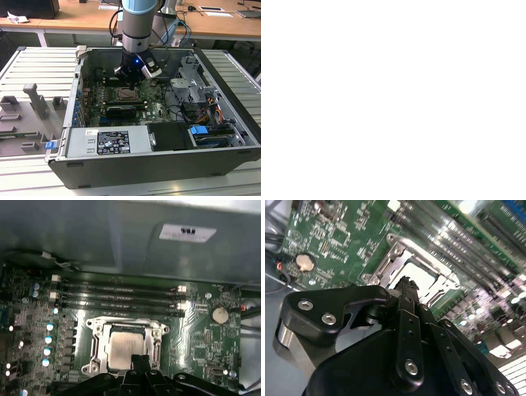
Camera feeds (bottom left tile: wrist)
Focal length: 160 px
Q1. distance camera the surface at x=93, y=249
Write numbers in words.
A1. fourteen centimetres

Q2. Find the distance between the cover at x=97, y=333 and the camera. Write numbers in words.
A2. nineteen centimetres

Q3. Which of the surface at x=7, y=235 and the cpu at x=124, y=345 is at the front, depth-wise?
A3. the surface at x=7, y=235

